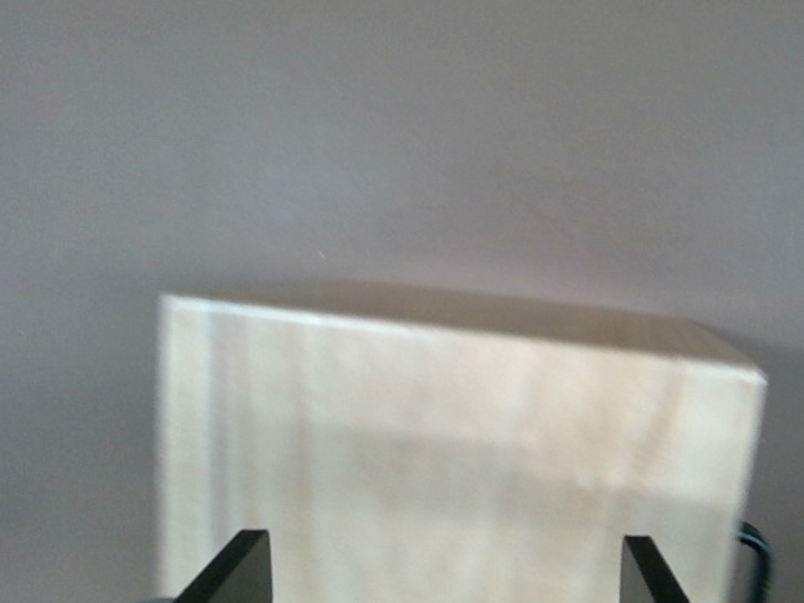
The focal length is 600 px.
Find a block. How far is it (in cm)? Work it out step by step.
Location: (446, 456)
Edge pixels: (159, 494), (744, 494)
Size in pixels = 744 - 159 = 585 px
Physical size ≈ 26.2 cm
Depth = focal length * physical size / size in pixels = 600 * 26.2 / 585 = 26.9 cm
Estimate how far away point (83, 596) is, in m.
0.56
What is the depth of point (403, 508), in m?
0.26
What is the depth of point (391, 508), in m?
0.26
